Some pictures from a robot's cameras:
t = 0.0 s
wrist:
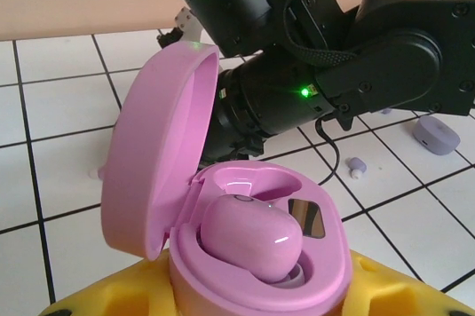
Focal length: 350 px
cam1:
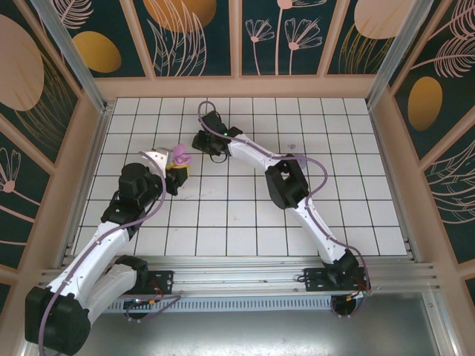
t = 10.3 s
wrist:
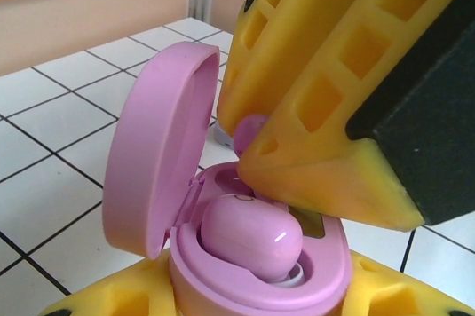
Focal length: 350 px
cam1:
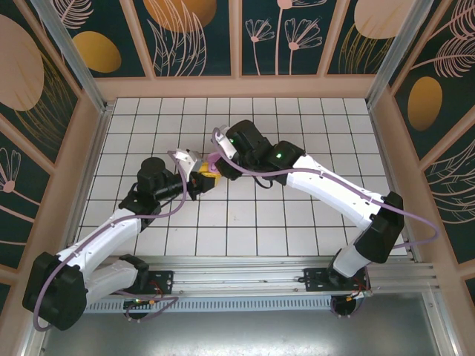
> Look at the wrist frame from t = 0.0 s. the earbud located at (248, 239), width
0.014 m.
